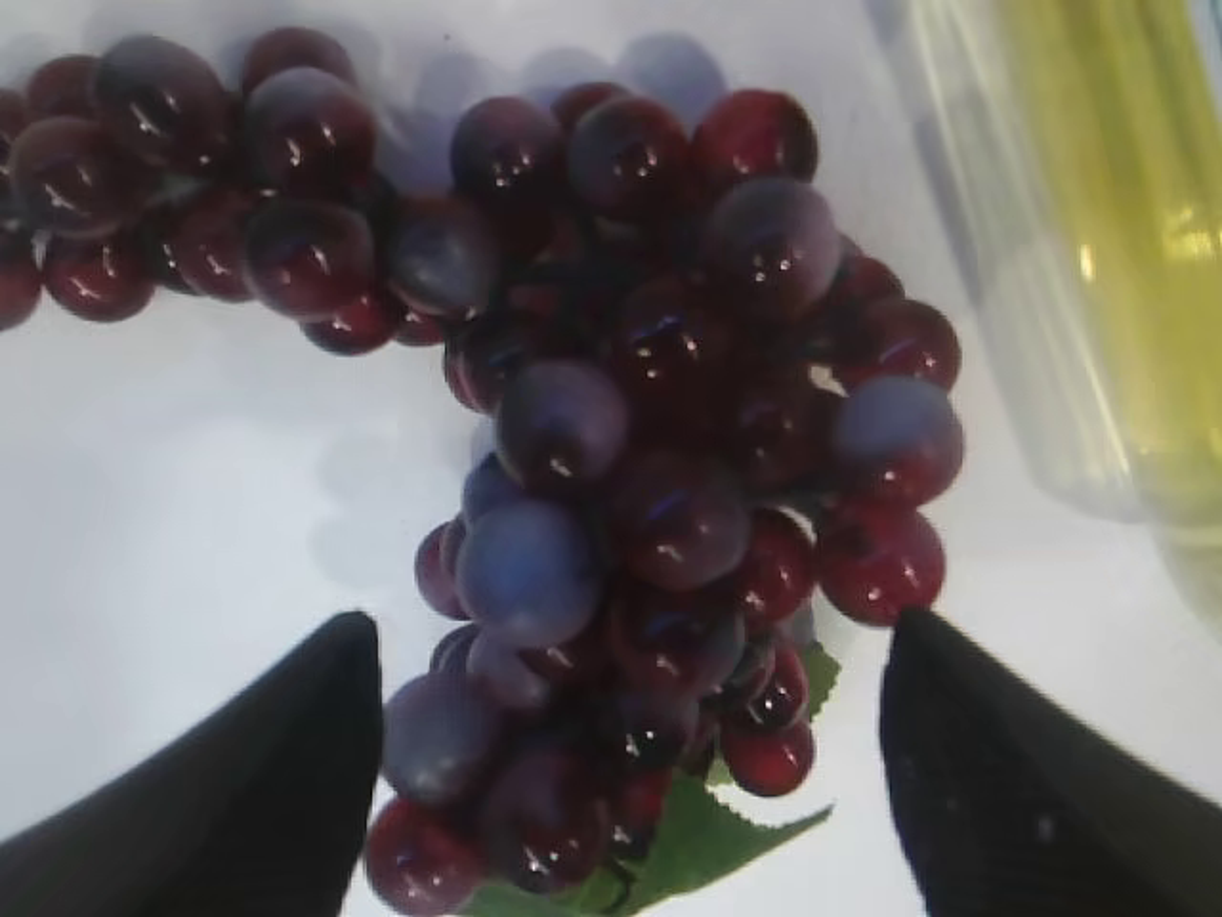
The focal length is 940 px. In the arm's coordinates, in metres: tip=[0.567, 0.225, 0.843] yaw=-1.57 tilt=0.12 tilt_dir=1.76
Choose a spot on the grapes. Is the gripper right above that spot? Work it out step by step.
Grapes: at (631, 461)
Going straight down, the gripper lands at: (635, 644)
Offset right in the image: about -0.002 m
Offset up in the image: about 0.025 m
Image right, in the arm's axes = (cos(yaw), sin(yaw)) = (cos(-1.57), sin(-1.57)) = (0.001, -1.000)
Image up, in the arm's axes = (-sin(yaw), cos(yaw)) = (1.000, 0.001)
Move = offset right * image right + offset up * image up = -0.002 * (0.001, -1.000) + 0.025 * (1.000, 0.001) = (0.025, 0.002) m
New position = tip + move = (0.567, 0.225) + (0.025, 0.002) = (0.592, 0.227) m
Distance to move = sqrt(0.025^2 + 0.002^2) = 0.025 m
Lined up (within 0.02 m)? 0.025 >= 0.02, so no
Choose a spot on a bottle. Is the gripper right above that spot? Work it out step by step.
Bottle: at (1070, 251)
Going straight down, the gripper lands at: (635, 644)
Offset right in the image: about 0.070 m
Offset up in the image: about 0.041 m
Image right, in the arm's axes = (cos(yaw), sin(yaw)) = (cos(-1.57), sin(-1.57)) = (0.001, -1.000)
Image up, in the arm's axes = (-sin(yaw), cos(yaw)) = (1.000, 0.001)
Move = offset right * image right + offset up * image up = 0.070 * (0.001, -1.000) + 0.041 * (1.000, 0.001) = (0.041, -0.070) m
New position = tip + move = (0.567, 0.225) + (0.041, -0.070) = (0.608, 0.155) m
Distance to move = sqrt(0.041^2 + (-0.070)^2) = 0.081 m
Lined up (within 0.02 m)? 0.081 >= 0.02, so no
